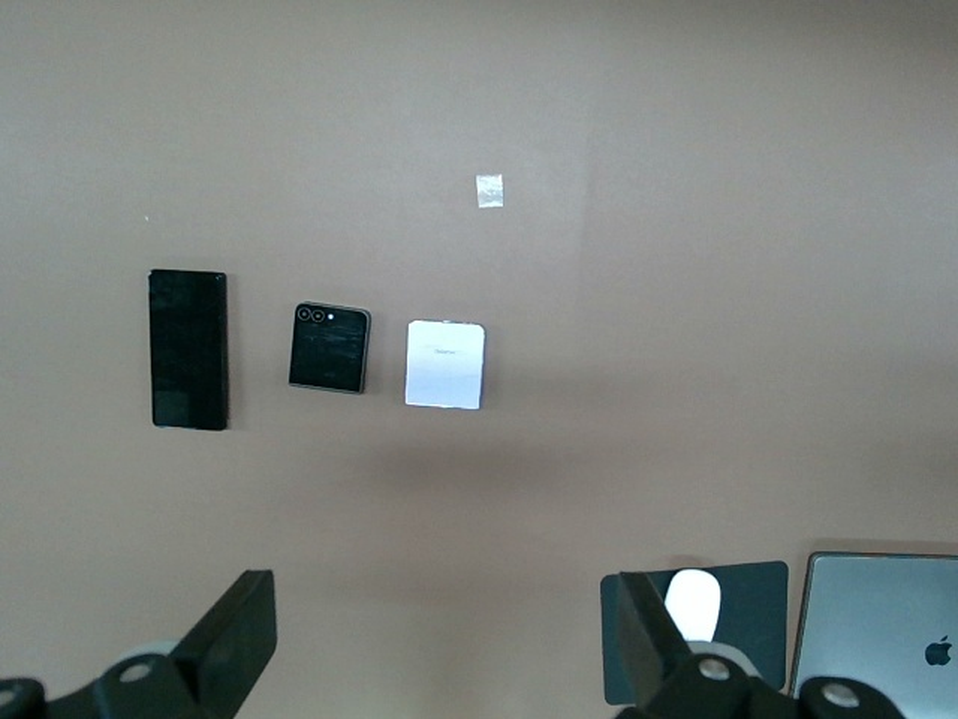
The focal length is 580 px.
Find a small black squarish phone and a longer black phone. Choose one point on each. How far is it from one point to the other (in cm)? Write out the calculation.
Small black squarish phone: at (331, 336), depth ≈ 56.9 cm
Longer black phone: at (187, 300), depth ≈ 55.7 cm
Offset across the image ≈ 14.1 cm
Depth offset = 56.9 − 55.7 = 1.2 cm
Distance = √(offset across the image² + depth offset²) = √(14.1² + 1.2²) = 14.2 cm
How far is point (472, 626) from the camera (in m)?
0.641
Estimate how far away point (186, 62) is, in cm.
52.4
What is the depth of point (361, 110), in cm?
53.5
